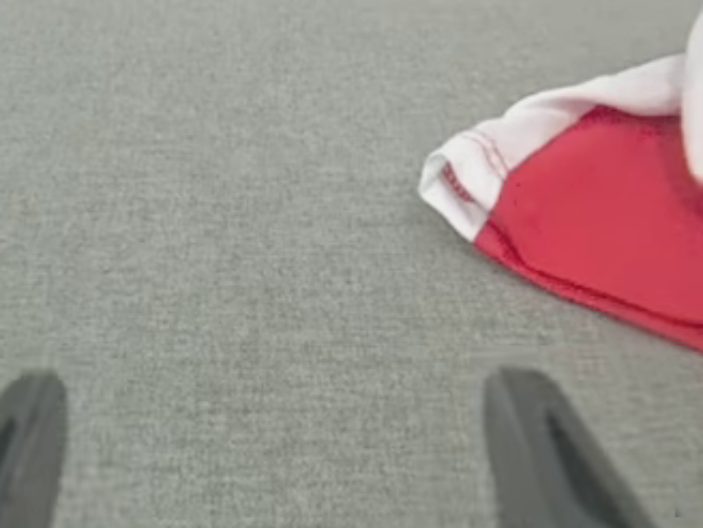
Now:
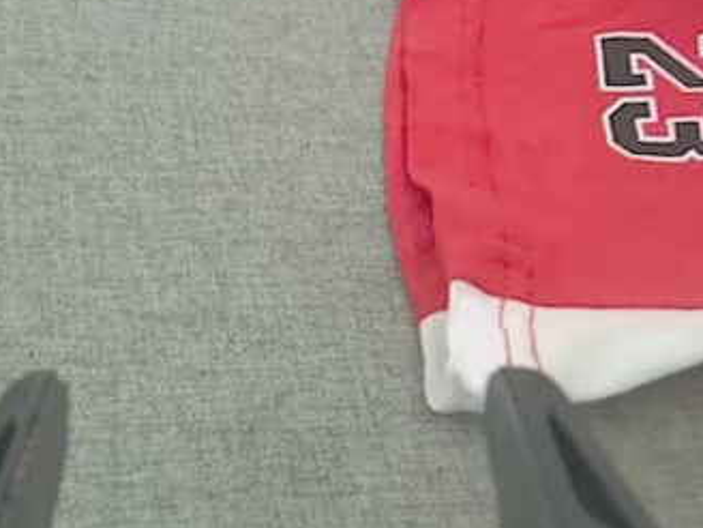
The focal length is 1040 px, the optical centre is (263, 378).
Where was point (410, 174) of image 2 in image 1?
moved
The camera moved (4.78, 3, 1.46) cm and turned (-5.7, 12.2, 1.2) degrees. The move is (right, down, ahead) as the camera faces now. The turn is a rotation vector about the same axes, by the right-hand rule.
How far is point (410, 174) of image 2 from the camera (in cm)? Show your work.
In image 1: it moved, so can't triangulate
Depth ~ 20.2 cm
